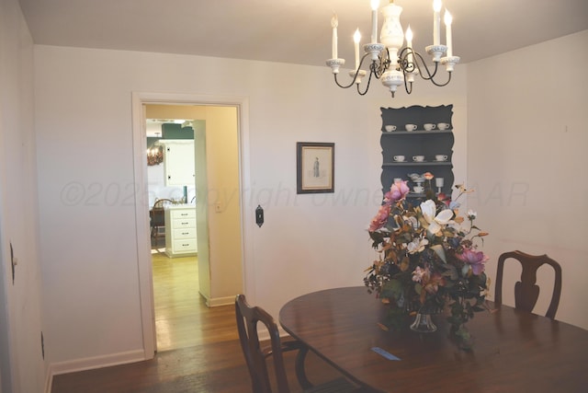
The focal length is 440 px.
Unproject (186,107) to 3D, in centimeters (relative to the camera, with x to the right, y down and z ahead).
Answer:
(-116, -96, 478)

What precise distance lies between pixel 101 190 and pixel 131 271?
0.65 m

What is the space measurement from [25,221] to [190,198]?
688cm

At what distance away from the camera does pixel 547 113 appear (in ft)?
11.1

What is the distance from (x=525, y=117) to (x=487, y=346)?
2.44m

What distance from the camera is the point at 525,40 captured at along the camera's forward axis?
10.8 ft

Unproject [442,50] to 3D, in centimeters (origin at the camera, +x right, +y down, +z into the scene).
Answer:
(62, -61, 185)

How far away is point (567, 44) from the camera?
3.21 m

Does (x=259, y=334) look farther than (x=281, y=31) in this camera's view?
Yes

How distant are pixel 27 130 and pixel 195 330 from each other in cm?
221

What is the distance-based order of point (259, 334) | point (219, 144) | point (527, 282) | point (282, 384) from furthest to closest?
1. point (219, 144)
2. point (259, 334)
3. point (527, 282)
4. point (282, 384)

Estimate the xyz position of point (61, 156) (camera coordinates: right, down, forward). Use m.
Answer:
(-1.65, -0.29, 3.15)

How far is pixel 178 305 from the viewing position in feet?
15.9

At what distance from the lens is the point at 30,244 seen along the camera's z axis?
263cm

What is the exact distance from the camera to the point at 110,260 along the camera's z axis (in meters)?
3.30

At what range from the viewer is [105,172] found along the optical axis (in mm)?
3264

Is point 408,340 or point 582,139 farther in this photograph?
point 582,139

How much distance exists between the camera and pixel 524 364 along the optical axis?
157cm

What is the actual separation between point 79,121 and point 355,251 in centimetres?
250

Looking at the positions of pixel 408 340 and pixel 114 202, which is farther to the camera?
pixel 114 202

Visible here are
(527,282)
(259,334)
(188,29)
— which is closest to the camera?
(527,282)

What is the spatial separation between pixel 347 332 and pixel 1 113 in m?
1.72

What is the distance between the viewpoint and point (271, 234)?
12.4ft
